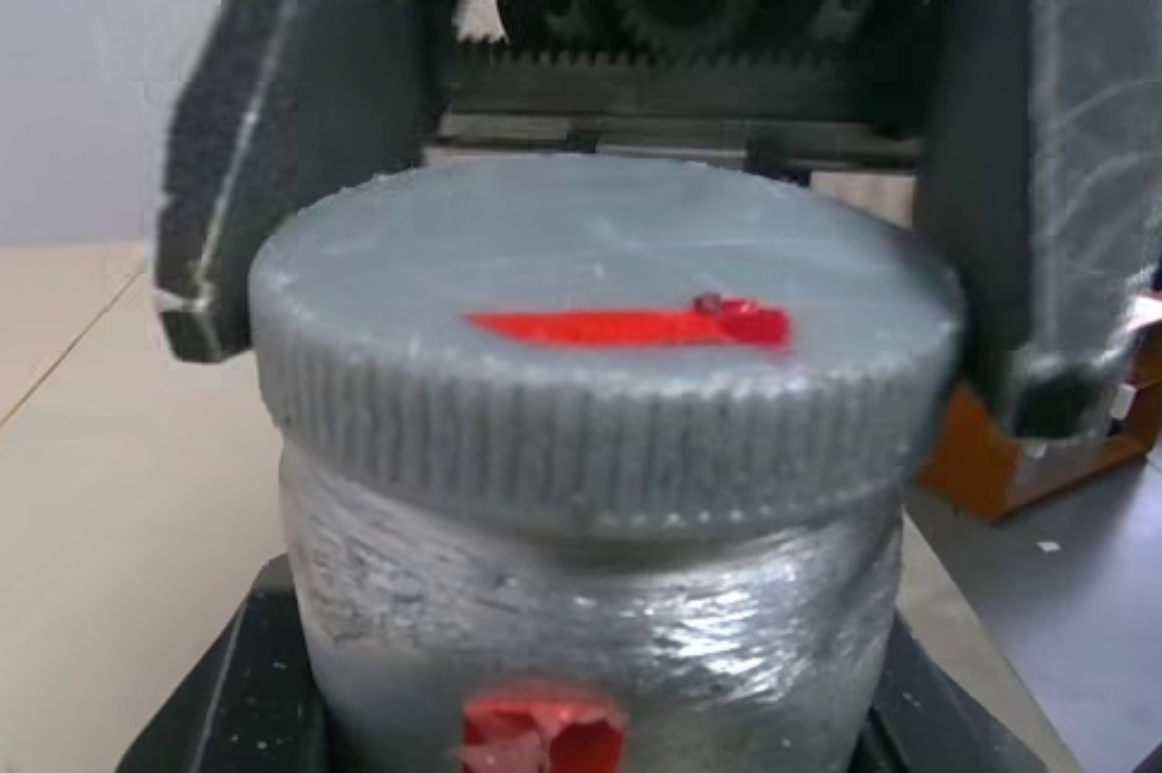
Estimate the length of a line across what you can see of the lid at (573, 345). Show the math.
Actual size ≈ 4.3 cm
Edges: (255, 345), (959, 345)
Size in the image = 959 − 255 = 704 px
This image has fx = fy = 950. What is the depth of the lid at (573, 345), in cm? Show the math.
Distance from the camera = focal length × actual size ÷ size in the image = 950 × 4.3 ÷ 704 = 5.8 cm
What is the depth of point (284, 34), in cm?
6.5
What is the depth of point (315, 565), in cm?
6.3
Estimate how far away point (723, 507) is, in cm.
5.2
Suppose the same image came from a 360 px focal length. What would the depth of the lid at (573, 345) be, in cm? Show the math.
Distance from the camera = focal length × actual size ÷ size in the image = 360 × 4.3 ÷ 704 = 2.2 cm
